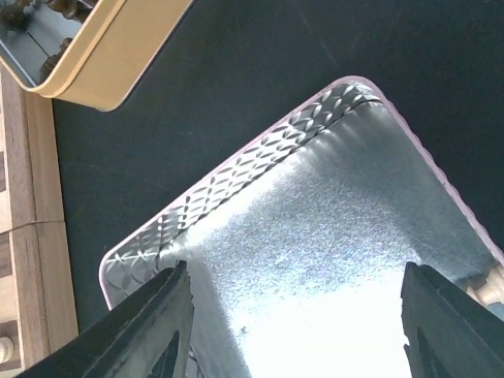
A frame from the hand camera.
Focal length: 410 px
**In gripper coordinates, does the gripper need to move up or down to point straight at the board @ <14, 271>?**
down

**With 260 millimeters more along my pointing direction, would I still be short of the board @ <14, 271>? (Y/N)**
N

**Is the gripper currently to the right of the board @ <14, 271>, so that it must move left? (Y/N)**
Y

